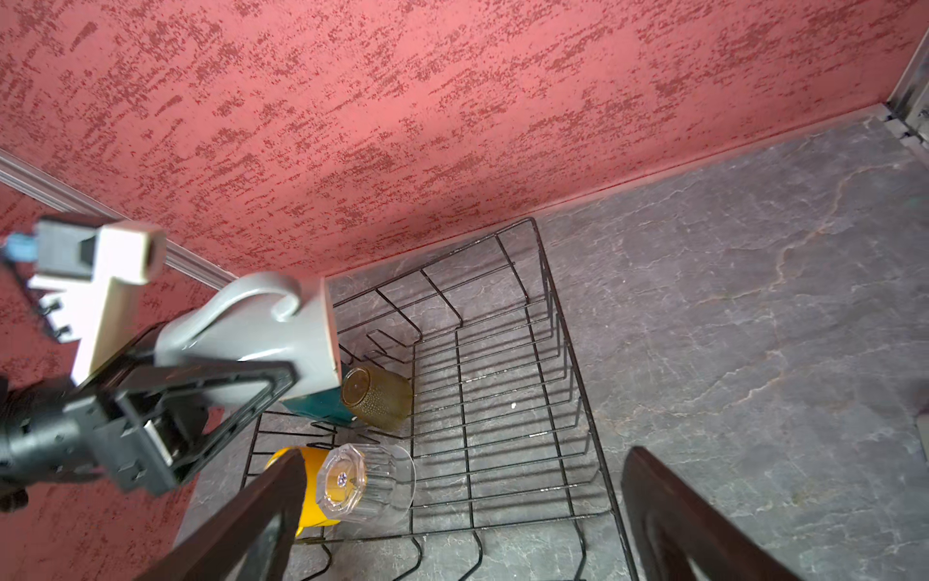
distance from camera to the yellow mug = 0.401m
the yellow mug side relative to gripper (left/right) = Left
